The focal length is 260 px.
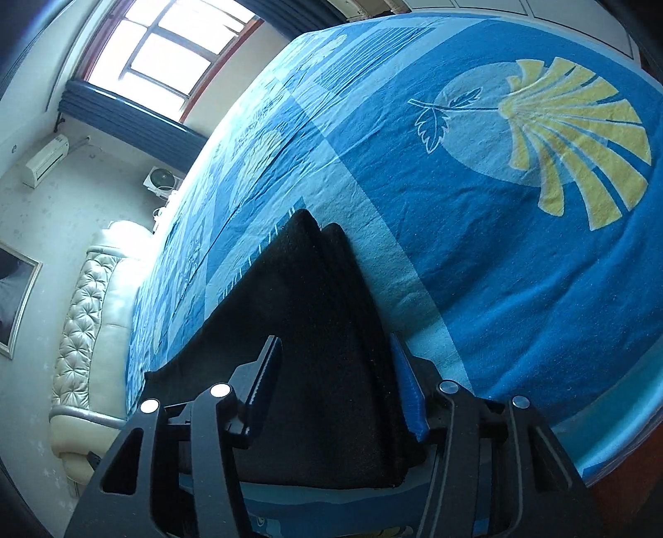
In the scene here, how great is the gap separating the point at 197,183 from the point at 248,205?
0.663 metres

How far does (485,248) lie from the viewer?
88 millimetres

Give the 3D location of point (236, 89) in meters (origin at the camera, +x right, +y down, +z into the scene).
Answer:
(-1.130, -2.144, 2.137)

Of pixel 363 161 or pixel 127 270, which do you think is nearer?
pixel 363 161

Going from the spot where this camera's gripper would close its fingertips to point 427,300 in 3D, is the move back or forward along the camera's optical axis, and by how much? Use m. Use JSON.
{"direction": "back", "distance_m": 0.027}

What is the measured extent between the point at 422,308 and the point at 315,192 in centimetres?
12.6

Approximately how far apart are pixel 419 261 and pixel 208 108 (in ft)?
10.631

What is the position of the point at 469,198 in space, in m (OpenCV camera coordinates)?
(0.059, -0.035, 0.098)

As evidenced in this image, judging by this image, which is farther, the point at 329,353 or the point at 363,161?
the point at 363,161

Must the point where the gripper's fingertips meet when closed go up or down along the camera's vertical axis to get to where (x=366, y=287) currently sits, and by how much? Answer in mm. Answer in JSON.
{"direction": "up", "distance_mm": 32}

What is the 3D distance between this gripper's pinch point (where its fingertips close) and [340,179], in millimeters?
114

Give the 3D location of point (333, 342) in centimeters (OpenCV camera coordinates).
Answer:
(-0.1, 3.2, 12.2)

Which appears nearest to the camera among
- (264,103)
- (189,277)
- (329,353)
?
(329,353)

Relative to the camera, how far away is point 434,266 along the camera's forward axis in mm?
103

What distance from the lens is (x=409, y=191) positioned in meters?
0.125

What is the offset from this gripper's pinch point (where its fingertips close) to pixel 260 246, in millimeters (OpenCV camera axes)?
(-69, -65, 92)

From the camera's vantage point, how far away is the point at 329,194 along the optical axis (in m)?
0.173

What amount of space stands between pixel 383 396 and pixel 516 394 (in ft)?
0.178

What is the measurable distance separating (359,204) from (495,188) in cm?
8.1

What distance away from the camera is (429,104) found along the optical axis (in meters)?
0.130

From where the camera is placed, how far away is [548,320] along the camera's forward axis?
6.4 cm

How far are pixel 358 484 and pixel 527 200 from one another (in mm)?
142

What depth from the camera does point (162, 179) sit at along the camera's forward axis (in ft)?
7.221

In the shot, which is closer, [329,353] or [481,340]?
[481,340]

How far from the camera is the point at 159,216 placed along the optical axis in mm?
1820

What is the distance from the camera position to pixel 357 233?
0.143 metres

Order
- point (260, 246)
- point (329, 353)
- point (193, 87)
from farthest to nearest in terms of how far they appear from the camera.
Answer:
point (193, 87) → point (260, 246) → point (329, 353)
